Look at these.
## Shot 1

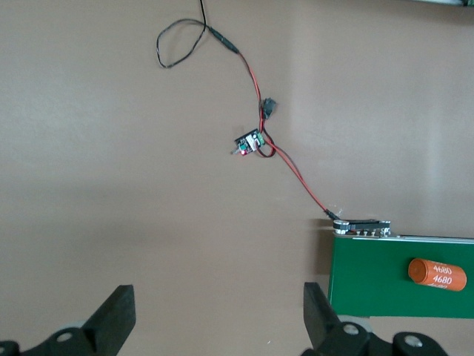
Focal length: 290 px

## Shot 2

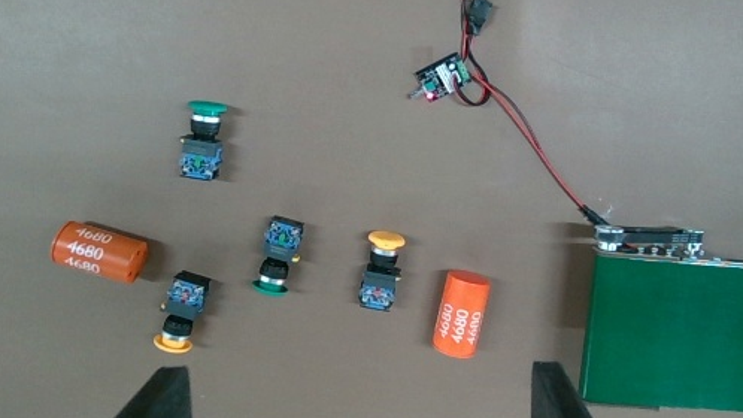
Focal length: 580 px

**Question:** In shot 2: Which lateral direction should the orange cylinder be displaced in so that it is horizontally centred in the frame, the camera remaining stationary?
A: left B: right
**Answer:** B: right

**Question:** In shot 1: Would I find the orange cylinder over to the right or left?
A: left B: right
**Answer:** B: right

